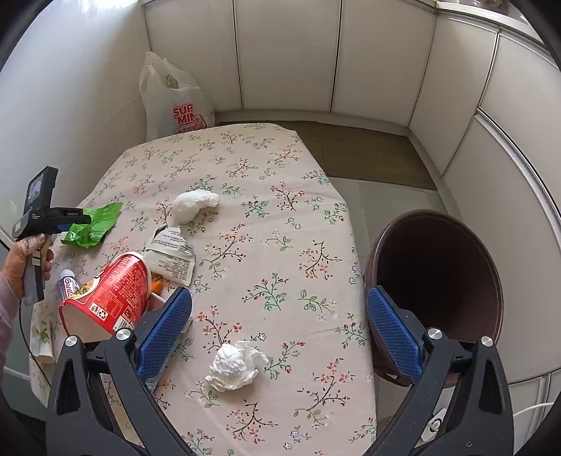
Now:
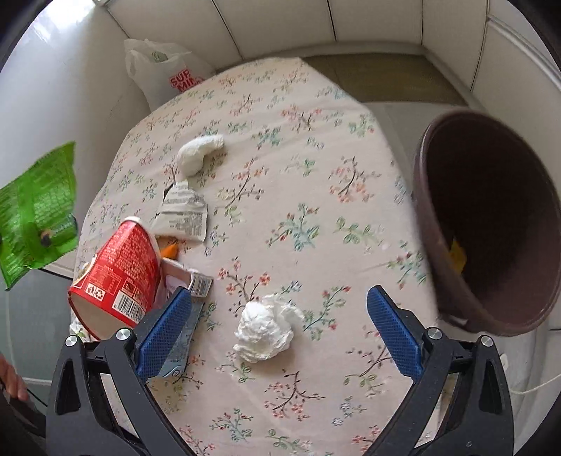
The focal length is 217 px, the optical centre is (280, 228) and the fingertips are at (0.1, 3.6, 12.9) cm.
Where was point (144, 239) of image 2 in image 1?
[143, 275]
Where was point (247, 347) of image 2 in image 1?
[218, 378]
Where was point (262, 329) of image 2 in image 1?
[235, 365]
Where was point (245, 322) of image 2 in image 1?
[220, 358]
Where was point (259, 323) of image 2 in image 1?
[233, 360]
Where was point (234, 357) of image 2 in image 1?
[203, 385]
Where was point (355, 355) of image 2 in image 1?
[304, 393]
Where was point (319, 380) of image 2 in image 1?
[274, 410]
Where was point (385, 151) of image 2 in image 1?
[349, 239]
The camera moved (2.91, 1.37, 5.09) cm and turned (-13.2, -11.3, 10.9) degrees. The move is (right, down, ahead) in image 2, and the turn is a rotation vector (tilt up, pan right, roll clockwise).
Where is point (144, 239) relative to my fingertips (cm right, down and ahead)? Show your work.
Match in image 1: (143, 275)
Lens distortion: noticeable, but triangulation still works here
Corrected for the turn = (143, 275) rotated by (13.2, 11.3, -10.9) degrees = (205, 241)
Shift in x = 205 − 144 = 61 px
Pixels from centre = 205 − 280 = -75 px
Depth = (focal length × move right − pixels from centre × move ahead) / shift = (217 × 2.91 − (-75) × 5.09) / 61 = (631.47 − (-381.75)) / 61 = 1013.22 / 61 = 16.6 cm
Right of the camera ≈ -12.2 cm
Down from the camera ≈ 0.9 cm
From the fingertips = (right, down, depth) − fingertips = (-12.2, 0.9, 16.6) − (0.1, 3.6, 12.9) = (-12.3, -2.7, 3.7) cm
Is that point where the fingertips would close? no
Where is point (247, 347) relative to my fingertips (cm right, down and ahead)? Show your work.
Match in image 1: (218, 378)
Lens distortion: too large to triangulate
Depth by eye ≈ 15.9 cm
Right of the camera ≈ -2.8 cm
Down from the camera ≈ 9.8 cm
From the fingertips = (right, down, depth) − fingertips = (-2.8, 9.8, 15.9) − (0.1, 3.6, 12.9) = (-2.9, 6.2, 3.0) cm
Is that point where the fingertips would close? no
